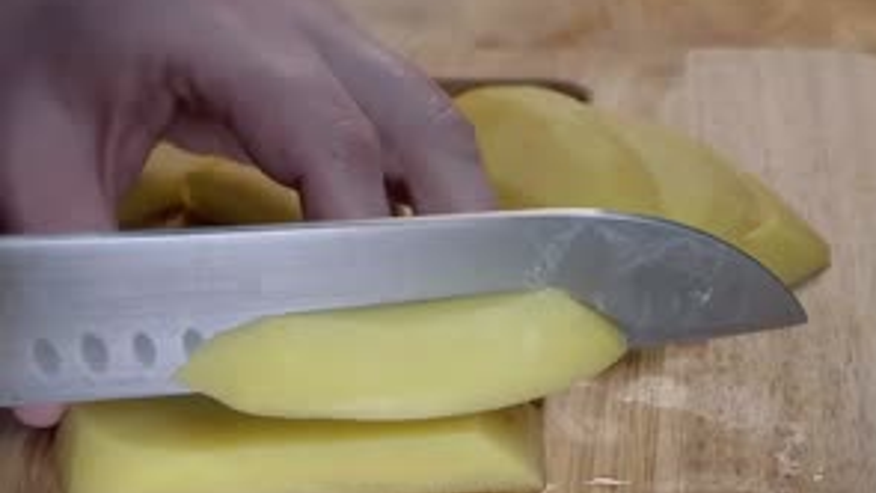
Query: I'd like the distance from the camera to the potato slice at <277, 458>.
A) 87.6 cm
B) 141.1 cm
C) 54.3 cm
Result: C
